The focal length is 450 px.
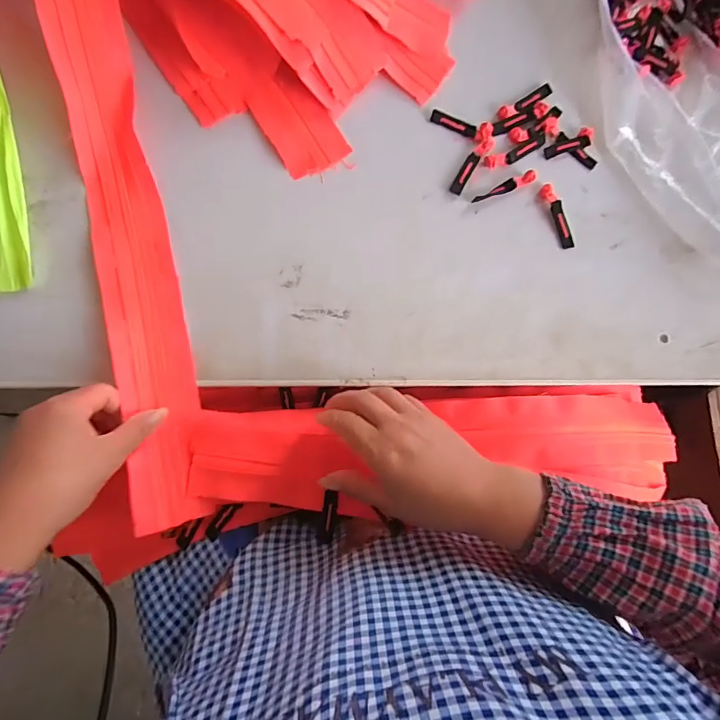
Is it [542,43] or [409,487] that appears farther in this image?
[542,43]

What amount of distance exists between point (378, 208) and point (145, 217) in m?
0.21

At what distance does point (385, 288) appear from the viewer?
41.9cm

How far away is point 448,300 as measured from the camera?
41.9 cm

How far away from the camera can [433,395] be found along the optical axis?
0.43 m

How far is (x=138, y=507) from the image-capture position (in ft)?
1.15

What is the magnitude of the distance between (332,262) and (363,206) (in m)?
0.06

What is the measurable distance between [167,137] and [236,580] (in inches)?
15.48

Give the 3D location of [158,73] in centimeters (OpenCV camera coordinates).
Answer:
(-18.8, -26.7, 41.6)

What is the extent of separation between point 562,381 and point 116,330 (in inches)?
15.74

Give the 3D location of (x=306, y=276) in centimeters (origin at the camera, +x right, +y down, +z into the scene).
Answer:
(-4.9, -7.7, 41.1)

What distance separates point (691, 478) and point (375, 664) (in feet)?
2.08

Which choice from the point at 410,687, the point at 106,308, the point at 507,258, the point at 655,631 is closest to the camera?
the point at 410,687

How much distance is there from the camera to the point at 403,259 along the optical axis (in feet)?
1.39

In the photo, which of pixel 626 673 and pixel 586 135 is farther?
pixel 586 135

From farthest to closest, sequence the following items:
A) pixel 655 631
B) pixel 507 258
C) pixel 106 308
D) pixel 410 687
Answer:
pixel 507 258 > pixel 106 308 > pixel 655 631 > pixel 410 687

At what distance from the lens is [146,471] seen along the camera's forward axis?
36.0 cm

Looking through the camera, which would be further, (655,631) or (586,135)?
(586,135)

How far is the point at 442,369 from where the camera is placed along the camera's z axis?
411 mm

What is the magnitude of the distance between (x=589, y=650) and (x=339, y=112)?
1.504ft

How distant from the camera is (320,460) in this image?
393 mm

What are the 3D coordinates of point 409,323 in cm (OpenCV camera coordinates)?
(4.7, -3.4, 41.6)

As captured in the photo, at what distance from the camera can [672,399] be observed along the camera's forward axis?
0.68 m
